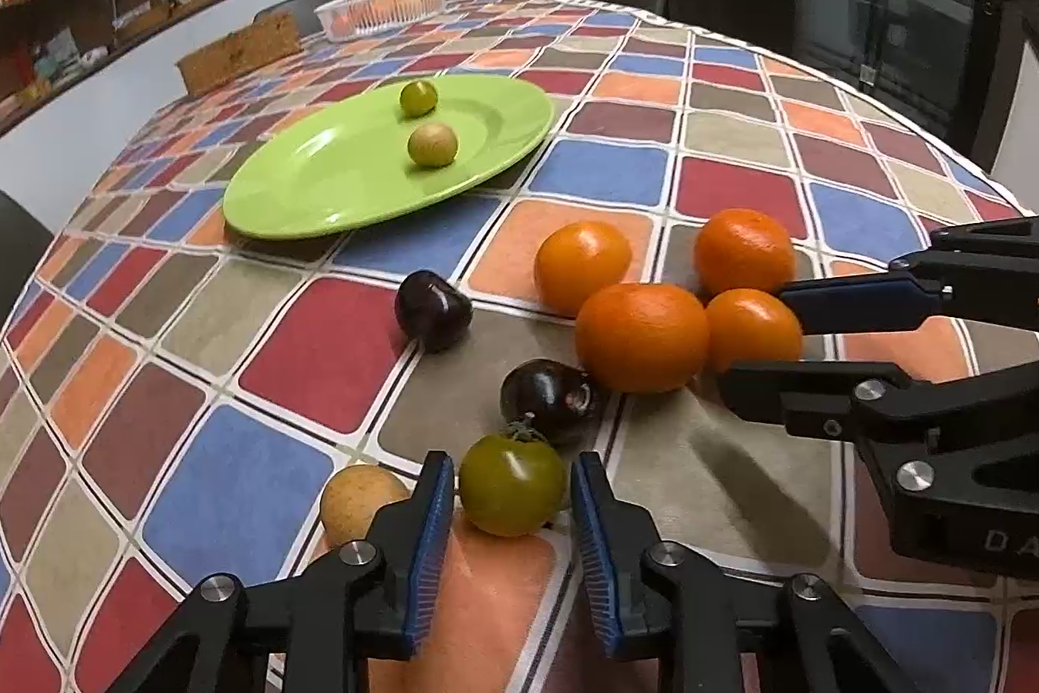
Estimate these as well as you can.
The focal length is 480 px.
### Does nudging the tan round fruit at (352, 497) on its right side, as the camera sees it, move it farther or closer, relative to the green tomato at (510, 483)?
Farther.

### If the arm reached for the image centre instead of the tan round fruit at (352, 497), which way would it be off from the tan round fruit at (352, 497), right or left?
Right.

